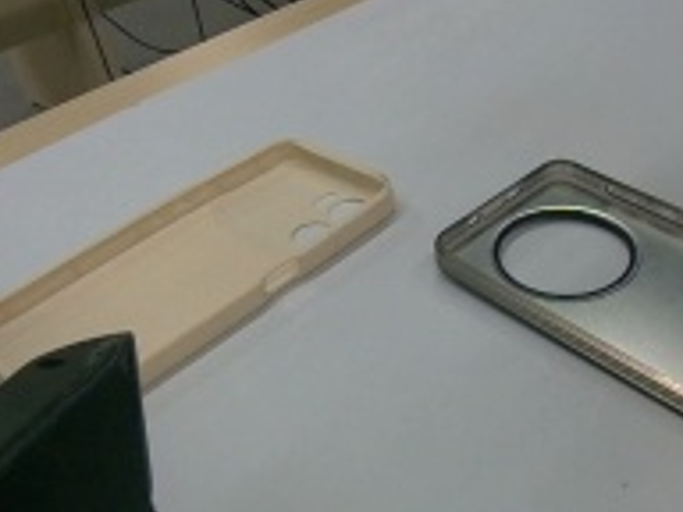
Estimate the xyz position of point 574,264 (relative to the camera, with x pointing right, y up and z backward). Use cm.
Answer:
(9.0, -0.3, -29.0)

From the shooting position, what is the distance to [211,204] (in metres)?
0.36

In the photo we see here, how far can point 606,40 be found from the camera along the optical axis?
444 mm

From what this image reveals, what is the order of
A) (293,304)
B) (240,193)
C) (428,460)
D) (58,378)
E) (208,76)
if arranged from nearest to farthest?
(58,378), (428,460), (293,304), (240,193), (208,76)

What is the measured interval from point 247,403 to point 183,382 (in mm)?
27

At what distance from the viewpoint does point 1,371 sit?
28.5 cm

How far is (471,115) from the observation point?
1.303 feet

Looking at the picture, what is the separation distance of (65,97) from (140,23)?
31.4cm

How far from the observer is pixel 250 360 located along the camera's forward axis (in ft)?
0.90

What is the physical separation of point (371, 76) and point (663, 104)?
6.42 inches

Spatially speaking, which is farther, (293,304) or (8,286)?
(8,286)

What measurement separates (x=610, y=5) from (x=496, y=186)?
0.706ft

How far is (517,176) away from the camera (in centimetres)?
34.5

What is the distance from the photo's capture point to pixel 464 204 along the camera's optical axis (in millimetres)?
334

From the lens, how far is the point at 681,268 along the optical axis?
0.28 metres

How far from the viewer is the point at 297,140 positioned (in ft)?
1.25

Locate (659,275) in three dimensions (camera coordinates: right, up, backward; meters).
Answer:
(0.118, -0.007, -0.277)

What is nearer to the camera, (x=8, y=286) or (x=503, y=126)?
(x=8, y=286)

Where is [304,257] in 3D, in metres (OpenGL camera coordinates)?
(-0.014, -0.001, -0.309)

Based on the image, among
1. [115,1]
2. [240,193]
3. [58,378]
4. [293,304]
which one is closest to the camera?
[58,378]

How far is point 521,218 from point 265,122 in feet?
0.55

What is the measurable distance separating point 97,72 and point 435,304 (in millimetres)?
1658

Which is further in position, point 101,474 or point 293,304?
point 293,304
